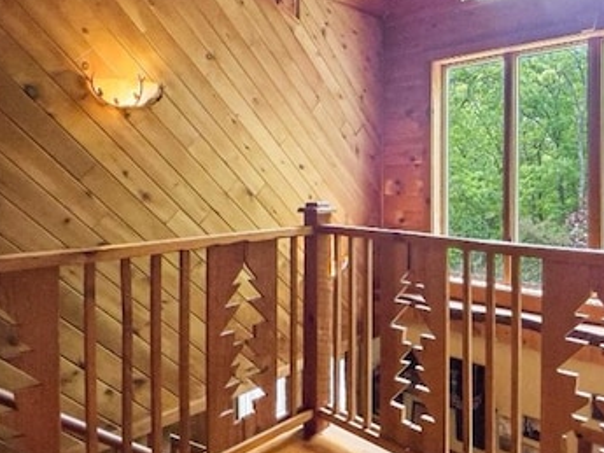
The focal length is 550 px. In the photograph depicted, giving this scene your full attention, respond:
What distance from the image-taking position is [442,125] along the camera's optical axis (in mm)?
4275

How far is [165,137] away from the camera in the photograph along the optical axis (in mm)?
3233

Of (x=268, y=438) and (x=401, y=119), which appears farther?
(x=401, y=119)

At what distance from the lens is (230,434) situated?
2.17 meters

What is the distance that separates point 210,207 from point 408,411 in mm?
1831

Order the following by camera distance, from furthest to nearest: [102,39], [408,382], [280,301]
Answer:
[280,301] → [102,39] → [408,382]

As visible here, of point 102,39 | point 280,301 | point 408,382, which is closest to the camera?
point 408,382

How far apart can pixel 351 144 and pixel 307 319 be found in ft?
7.03

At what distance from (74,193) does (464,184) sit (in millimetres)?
2732

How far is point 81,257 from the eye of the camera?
1.71 metres

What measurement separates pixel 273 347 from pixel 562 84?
8.92 ft

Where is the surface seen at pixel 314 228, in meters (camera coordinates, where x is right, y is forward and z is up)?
(0.06, 2.45, -0.01)

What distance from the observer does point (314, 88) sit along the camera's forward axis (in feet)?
13.1

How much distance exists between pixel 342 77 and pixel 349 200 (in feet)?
3.09

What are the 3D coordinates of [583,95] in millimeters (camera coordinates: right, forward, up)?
(1874, 3480, 869)

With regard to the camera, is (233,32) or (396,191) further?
(396,191)

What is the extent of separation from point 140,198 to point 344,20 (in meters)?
2.16

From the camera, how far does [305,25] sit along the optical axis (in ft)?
12.8

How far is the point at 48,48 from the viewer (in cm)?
284

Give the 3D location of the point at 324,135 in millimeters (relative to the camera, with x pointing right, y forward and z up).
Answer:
(187, 4097, 674)

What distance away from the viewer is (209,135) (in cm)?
340

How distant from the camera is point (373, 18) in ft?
14.7

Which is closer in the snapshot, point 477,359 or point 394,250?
point 394,250
